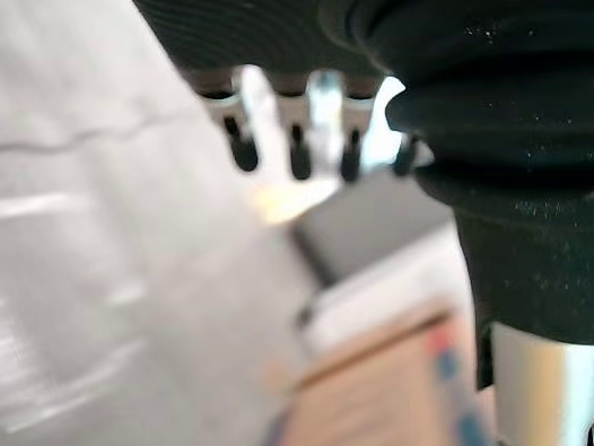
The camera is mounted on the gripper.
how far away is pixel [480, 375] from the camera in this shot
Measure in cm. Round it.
10 cm
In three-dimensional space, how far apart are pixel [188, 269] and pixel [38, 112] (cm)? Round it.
50 cm
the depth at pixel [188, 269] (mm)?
952 mm
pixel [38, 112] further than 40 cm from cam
yes
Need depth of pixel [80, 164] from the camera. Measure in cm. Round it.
86 cm
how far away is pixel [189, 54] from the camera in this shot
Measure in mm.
90 mm
